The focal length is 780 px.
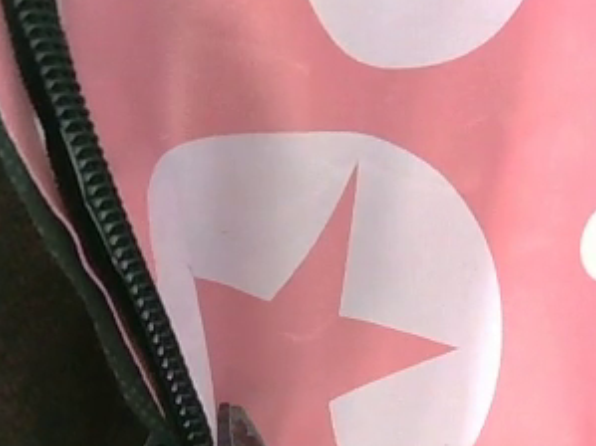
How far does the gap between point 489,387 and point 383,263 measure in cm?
4.4

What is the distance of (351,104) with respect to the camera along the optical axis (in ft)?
0.60

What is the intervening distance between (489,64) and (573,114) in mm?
28

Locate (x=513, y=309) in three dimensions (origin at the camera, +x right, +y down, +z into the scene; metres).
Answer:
(0.054, 0.022, 0.202)

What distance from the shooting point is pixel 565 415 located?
0.678 ft

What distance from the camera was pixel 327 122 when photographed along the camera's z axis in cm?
17.9

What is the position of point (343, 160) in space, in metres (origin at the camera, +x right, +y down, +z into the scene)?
(0.010, -0.014, 0.181)

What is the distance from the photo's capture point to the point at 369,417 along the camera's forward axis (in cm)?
18.2

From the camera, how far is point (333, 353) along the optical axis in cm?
17.9

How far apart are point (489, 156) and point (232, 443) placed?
0.11 metres

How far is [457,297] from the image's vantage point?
0.638 ft

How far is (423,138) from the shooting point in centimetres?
19.0

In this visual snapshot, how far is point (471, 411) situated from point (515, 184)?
57mm

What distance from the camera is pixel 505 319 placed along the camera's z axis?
0.20 metres

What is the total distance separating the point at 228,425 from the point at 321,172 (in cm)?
7.0

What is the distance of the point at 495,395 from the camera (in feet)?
0.65

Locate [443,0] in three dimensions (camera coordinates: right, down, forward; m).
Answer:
(0.033, -0.051, 0.192)
